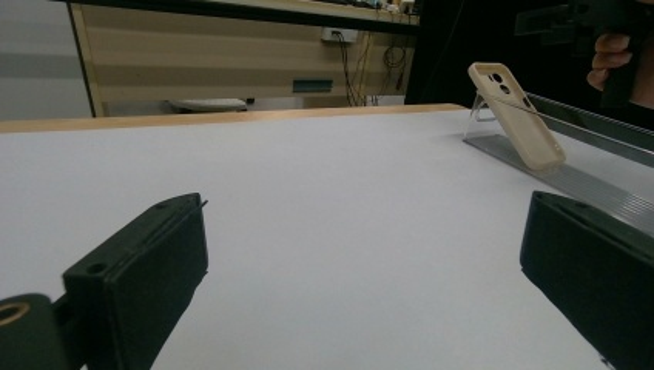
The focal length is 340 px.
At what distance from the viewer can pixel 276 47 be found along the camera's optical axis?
1447 mm

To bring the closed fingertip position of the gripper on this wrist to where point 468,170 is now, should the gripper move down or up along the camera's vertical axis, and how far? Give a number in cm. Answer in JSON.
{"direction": "up", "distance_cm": 2.5}

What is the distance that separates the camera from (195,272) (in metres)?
0.085

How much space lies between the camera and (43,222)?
22.5 centimetres

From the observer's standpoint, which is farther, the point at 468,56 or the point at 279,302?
the point at 468,56

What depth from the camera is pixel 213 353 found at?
0.534 ft

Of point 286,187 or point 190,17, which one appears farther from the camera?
point 190,17

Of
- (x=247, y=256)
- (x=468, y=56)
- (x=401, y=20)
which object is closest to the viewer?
(x=247, y=256)

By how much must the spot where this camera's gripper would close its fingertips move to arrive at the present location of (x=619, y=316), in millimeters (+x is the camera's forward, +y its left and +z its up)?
(-48, -48, -19)

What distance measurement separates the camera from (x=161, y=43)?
1240mm

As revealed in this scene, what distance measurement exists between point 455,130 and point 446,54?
1065 millimetres

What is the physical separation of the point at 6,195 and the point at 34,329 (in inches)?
10.77

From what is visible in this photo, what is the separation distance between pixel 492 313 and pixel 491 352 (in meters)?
0.030

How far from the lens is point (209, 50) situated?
4.362 ft

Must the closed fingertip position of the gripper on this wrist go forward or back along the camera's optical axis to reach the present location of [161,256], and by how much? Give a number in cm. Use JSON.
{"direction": "back", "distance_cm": 4.3}

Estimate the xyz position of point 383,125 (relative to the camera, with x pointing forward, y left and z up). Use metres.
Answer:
(0.500, -0.083, 0.089)

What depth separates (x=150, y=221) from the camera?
0.245 ft

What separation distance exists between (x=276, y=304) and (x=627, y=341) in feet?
0.527

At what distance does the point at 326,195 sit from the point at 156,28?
1.237 meters

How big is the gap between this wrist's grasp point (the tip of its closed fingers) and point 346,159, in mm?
267

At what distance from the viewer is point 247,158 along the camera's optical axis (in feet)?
1.153

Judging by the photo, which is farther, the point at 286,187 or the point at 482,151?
the point at 482,151

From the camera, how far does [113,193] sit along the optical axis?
0.868ft

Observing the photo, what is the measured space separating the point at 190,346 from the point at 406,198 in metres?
0.223

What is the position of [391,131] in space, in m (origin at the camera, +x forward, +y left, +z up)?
(0.481, -0.091, 0.077)

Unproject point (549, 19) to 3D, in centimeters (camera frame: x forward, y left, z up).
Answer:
(36.0, -24.1, 18.0)

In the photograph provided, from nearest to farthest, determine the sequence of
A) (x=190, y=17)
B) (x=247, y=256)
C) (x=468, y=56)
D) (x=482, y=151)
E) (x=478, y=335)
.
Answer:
(x=478, y=335) → (x=247, y=256) → (x=482, y=151) → (x=190, y=17) → (x=468, y=56)
